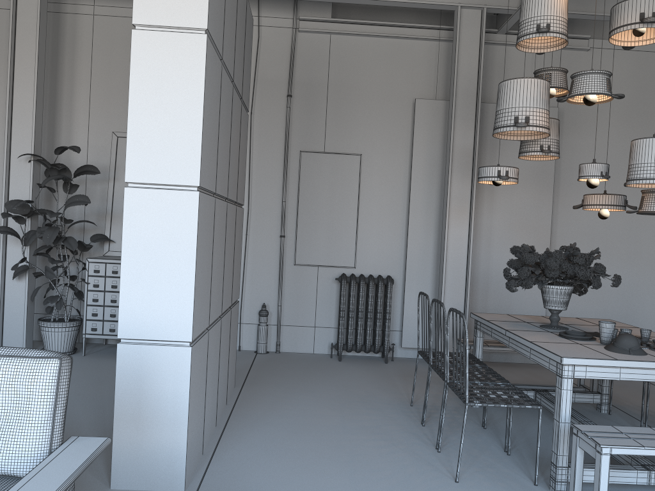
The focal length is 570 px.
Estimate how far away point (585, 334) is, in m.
4.025
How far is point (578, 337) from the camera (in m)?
3.829
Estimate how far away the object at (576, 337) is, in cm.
383.5
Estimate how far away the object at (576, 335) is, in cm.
384.1
